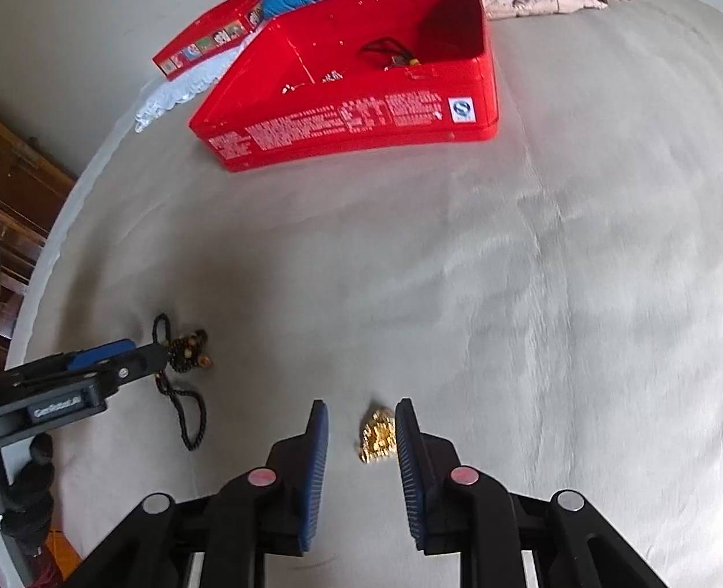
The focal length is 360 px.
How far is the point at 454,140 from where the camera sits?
0.230 meters

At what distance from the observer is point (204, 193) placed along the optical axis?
0.318 m

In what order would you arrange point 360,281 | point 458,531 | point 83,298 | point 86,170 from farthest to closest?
point 86,170, point 83,298, point 360,281, point 458,531

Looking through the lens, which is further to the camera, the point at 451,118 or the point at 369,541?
the point at 451,118

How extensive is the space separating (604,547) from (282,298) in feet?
0.696

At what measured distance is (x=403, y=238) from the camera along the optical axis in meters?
0.212

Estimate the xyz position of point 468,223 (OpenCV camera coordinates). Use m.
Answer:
(0.063, -0.042, 0.201)

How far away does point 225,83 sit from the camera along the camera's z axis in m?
0.296

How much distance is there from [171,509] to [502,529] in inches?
2.77

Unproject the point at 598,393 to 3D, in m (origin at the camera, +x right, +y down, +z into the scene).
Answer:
(0.115, 0.046, 0.138)

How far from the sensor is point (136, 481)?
210 millimetres

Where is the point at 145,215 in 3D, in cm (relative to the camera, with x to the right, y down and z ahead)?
(-25.4, -9.7, 35.5)

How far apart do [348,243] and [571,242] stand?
136 millimetres

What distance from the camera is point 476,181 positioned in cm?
21.1

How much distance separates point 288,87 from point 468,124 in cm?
22.9

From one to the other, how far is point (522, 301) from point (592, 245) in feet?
0.183

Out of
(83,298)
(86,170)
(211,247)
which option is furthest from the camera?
(86,170)

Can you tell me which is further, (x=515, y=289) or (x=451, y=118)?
(x=451, y=118)

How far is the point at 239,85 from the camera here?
31.4 cm

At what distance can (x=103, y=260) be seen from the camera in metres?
0.363

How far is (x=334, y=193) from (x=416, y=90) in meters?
0.094

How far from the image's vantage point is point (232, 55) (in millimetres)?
447

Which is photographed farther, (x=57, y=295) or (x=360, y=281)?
(x=57, y=295)
